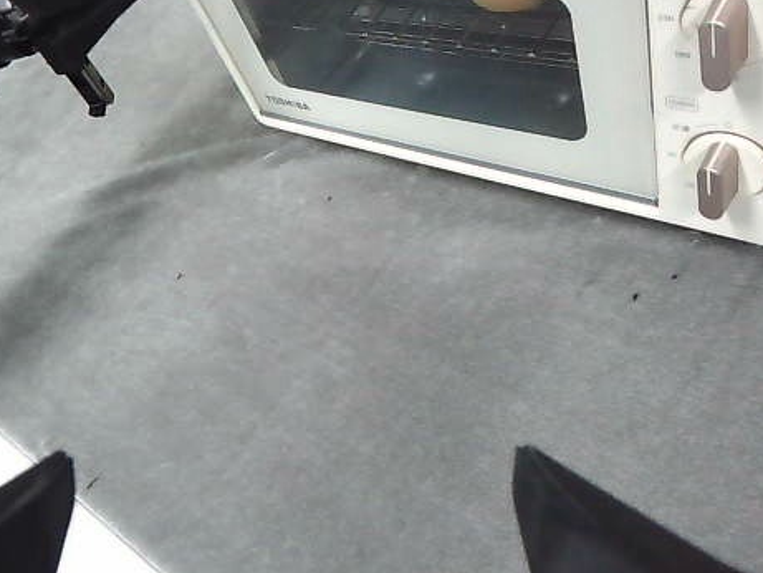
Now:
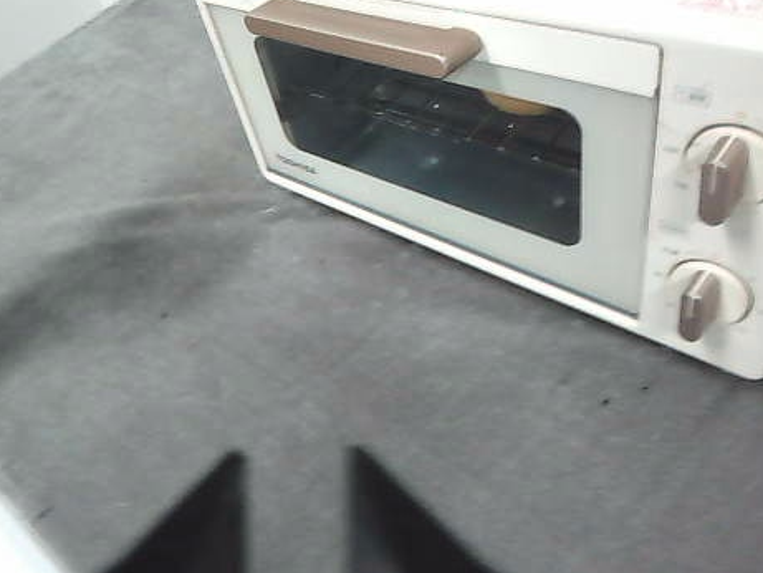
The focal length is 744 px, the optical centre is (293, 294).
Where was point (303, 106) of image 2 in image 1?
[286, 41]
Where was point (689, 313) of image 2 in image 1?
[709, 190]
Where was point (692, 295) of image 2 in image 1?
[710, 170]
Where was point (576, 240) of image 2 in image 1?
[583, 134]
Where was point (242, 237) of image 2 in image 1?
[246, 187]
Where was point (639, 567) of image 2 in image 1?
[687, 456]
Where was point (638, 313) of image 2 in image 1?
[656, 199]
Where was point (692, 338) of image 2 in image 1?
[716, 216]
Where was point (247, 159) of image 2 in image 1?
[240, 106]
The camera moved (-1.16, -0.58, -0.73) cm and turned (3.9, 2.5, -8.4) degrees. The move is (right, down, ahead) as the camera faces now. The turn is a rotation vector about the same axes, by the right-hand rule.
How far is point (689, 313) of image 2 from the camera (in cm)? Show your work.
Same point in image 1: (709, 190)
Lens distortion: small
With the camera's turn undone = (709, 190) rotated by (-3.9, -2.5, 8.4) degrees = (672, 301)
Shift in x = 672 - 689 = -17 px
Pixels from centre = 672 - 293 = 379 px
Depth = (focal length * move right - pixels from centre * move ahead) / shift = (744 * (-1.16) - 379 * (-0.73)) / (-17) = (-863.04 - (-276.67)) / (-17) = -586.37 / (-17) = 34.5 cm
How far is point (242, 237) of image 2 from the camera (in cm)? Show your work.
Same point in image 1: (246, 187)
Lens distortion: small
With the camera's turn undone = (246, 187) rotated by (-3.9, -2.5, 8.4) degrees = (226, 230)
Shift in x = 226 - 242 = -16 px
Pixels from centre = 226 - 293 = -67 px
Depth = (focal length * move right - pixels from centre * move ahead) / shift = (744 * (-1.16) - (-67) * (-0.73)) / (-16) = (-863.04 - 48.91) / (-16) = -911.95 / (-16) = 57.0 cm
